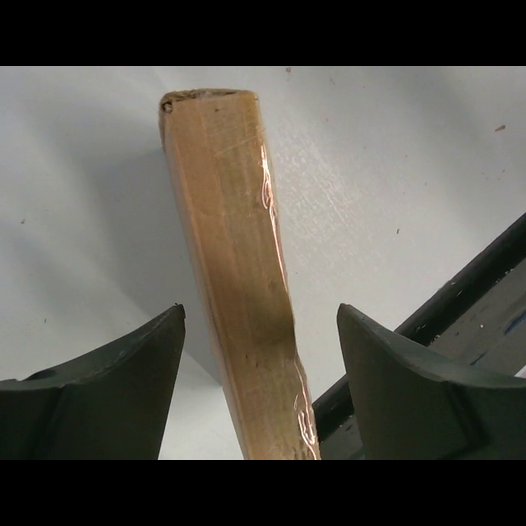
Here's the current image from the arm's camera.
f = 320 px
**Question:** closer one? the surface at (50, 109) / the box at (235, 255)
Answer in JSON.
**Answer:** {"estimate": "box at (235, 255)"}

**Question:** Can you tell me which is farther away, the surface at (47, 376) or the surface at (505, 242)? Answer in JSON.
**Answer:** {"estimate": "surface at (505, 242)"}

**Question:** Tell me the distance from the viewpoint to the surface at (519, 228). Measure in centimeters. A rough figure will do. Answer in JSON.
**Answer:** {"estimate_cm": 33}

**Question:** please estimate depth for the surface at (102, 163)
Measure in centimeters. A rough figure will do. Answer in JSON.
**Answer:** {"estimate_cm": 22}

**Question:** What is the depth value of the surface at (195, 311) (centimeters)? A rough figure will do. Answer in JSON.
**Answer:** {"estimate_cm": 25}

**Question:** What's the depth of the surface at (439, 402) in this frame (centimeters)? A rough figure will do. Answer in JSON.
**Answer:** {"estimate_cm": 6}

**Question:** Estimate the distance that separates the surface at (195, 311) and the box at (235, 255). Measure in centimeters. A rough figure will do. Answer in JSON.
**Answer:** {"estimate_cm": 15}

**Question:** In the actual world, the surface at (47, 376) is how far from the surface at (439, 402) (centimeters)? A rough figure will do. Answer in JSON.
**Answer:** {"estimate_cm": 8}

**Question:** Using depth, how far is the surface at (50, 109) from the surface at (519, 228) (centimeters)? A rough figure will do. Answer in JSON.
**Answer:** {"estimate_cm": 43}

